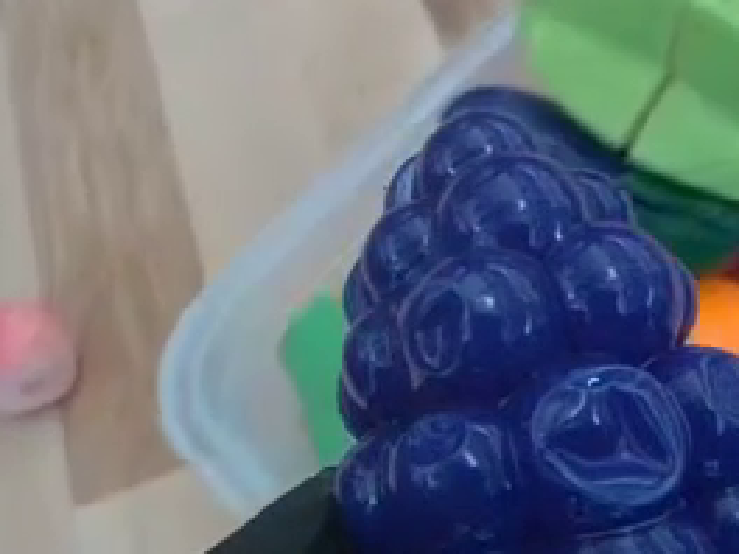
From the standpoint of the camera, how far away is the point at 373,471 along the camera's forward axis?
0.09 m

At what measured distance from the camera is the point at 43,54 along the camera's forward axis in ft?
1.05

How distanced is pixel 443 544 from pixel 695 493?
2.5cm

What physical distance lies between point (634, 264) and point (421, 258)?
2.4 cm

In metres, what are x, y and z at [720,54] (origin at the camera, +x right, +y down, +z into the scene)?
(0.063, -0.040, 0.160)

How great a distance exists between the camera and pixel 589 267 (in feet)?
0.30

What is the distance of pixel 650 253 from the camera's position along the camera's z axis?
0.09m

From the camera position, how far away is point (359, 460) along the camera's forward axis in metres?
0.09

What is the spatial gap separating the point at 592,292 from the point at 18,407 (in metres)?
0.20

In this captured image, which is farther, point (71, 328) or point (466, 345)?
point (71, 328)

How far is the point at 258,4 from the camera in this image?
0.31 metres

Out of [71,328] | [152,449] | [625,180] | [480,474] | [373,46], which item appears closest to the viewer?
[480,474]

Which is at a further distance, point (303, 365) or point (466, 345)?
point (303, 365)

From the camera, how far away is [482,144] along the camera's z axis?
4.25 inches

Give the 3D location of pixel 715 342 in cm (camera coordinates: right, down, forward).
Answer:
(6.6, 1.2, 16.8)

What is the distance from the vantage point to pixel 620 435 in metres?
0.08

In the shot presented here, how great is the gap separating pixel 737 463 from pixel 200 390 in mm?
123

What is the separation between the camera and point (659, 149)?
167 mm

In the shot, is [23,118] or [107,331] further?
[23,118]

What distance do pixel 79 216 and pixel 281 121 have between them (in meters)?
0.07

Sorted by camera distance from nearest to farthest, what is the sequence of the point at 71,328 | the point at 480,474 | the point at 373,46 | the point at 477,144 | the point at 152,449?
the point at 480,474 < the point at 477,144 < the point at 152,449 < the point at 71,328 < the point at 373,46

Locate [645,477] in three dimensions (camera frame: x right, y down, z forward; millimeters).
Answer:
(26, 19, 83)

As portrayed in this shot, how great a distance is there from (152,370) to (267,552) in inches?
7.07
